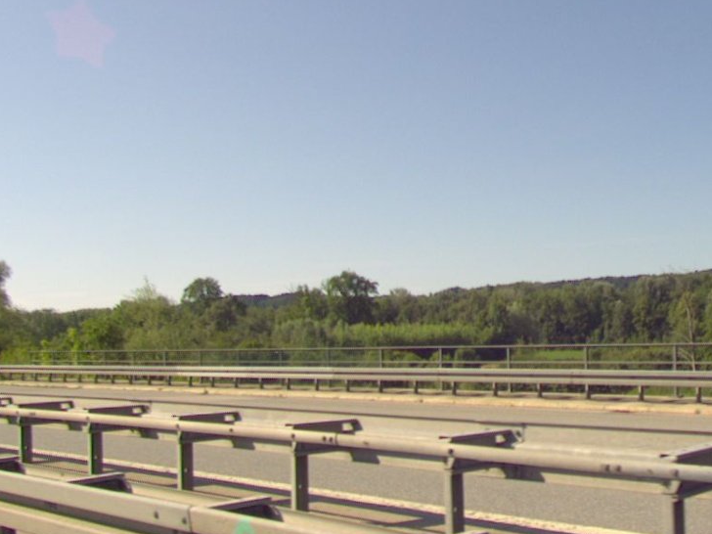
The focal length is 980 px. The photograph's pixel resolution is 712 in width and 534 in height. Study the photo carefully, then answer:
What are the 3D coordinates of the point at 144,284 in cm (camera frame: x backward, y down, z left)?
(-5381, 102, 1104)

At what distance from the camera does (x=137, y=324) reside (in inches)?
2064

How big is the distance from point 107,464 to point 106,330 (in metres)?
44.5

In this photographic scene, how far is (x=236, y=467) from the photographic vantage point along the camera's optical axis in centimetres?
1010

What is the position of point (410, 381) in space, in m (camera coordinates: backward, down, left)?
(-23.81, 2.75, -1.37)

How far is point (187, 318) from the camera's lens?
53667 mm

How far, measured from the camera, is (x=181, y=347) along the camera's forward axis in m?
53.0

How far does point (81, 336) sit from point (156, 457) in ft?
149

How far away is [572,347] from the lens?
21.3 metres

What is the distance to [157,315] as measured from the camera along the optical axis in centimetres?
5342

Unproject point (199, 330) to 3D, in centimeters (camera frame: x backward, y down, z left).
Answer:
(-5295, 333, 812)

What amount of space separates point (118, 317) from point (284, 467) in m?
44.5

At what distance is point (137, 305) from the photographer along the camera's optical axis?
5323 centimetres

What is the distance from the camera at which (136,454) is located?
11.7 m

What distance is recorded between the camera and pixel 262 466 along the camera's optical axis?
10.2 meters
